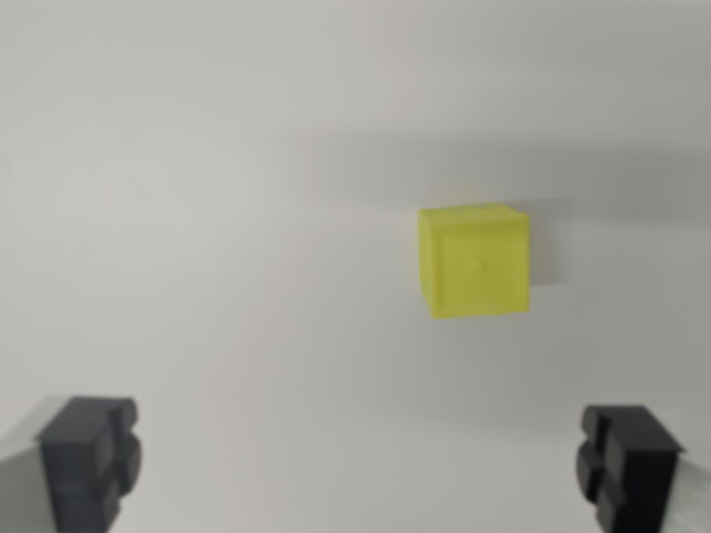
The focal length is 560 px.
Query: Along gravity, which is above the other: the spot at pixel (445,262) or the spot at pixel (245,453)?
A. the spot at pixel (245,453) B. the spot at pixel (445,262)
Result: B.
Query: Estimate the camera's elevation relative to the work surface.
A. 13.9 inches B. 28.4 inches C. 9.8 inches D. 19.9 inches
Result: A.
